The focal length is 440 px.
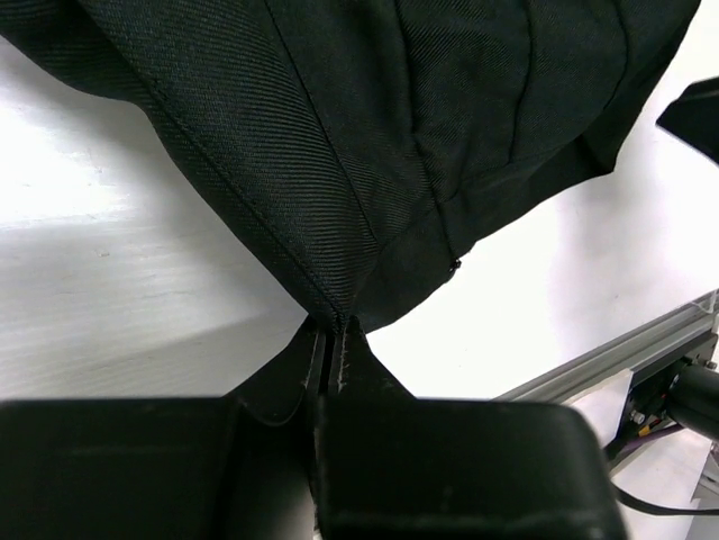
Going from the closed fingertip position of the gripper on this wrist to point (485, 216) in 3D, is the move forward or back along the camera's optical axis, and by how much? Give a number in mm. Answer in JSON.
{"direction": "forward", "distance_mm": 59}

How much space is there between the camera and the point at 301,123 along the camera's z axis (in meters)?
0.134

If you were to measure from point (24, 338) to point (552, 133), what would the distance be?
22.3 cm

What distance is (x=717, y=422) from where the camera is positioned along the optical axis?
394mm

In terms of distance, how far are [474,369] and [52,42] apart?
0.787ft

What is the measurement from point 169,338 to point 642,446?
0.514 m

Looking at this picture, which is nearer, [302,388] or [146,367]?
[302,388]

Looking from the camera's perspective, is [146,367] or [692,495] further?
[692,495]

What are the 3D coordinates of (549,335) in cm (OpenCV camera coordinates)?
(13.5, 4.2, 29.7)

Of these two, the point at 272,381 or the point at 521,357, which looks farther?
the point at 521,357

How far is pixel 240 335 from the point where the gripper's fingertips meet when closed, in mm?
42

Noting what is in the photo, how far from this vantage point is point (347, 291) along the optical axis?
0.149 metres

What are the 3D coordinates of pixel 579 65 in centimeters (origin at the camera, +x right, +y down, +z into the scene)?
(10.6, -9.7, 20.2)

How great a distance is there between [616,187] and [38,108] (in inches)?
12.13

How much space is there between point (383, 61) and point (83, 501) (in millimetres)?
155

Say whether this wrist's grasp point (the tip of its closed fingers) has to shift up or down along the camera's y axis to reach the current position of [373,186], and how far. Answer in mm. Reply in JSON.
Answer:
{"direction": "up", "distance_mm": 48}

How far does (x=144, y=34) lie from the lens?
0.107 m

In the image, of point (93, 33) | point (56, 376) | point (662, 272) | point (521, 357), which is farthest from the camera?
point (662, 272)

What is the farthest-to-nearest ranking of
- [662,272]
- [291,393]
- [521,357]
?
[662,272] → [521,357] → [291,393]

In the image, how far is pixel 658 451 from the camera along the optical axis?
51.8cm

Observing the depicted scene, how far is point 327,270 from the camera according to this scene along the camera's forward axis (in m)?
0.143

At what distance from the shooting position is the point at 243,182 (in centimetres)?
12.7

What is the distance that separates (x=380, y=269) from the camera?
0.171 meters

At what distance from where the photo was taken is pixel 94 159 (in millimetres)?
125

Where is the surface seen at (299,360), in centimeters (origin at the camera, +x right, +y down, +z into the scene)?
(-1.2, 2.0, 10.0)

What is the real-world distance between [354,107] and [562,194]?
0.530ft

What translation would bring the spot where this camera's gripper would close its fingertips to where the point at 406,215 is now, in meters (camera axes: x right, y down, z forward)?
(0.027, -0.040, 0.023)
